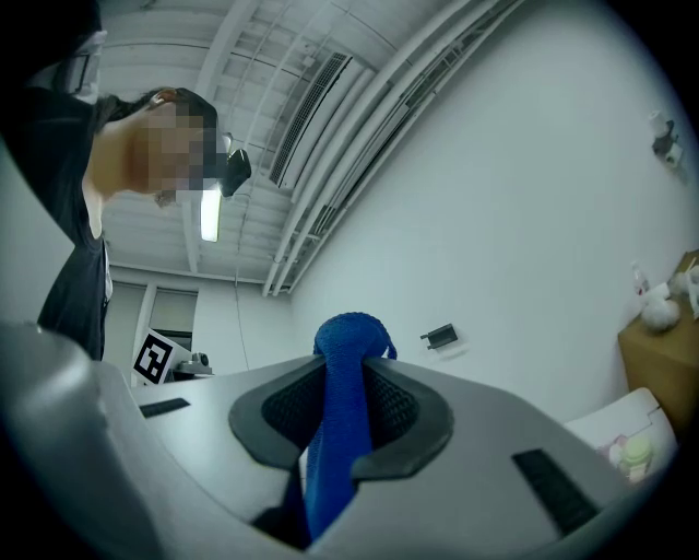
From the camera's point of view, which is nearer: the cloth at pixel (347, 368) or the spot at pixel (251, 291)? The nearer one is the cloth at pixel (347, 368).
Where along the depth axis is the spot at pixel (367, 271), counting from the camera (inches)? It's about 56.0 inches away.
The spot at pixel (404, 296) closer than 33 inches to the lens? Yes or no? No
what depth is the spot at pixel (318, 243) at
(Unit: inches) I'd say 80.7 inches.
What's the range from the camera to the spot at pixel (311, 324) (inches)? About 85.2 inches from the camera.
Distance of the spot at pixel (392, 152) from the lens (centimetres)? It's about 129.3 centimetres away.
